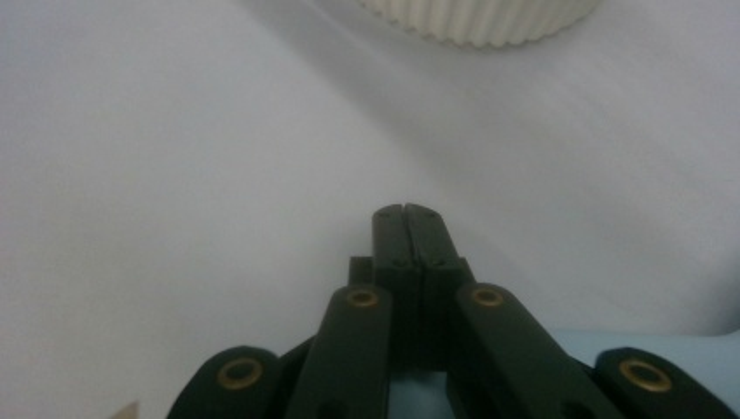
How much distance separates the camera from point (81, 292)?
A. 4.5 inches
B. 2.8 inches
A
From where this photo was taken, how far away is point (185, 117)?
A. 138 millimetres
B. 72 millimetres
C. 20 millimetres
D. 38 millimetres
A
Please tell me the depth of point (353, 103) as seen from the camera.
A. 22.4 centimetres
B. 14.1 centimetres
B
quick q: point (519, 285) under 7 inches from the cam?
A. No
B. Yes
B
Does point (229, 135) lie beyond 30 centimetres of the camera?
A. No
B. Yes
A
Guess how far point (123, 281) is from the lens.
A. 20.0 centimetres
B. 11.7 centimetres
B
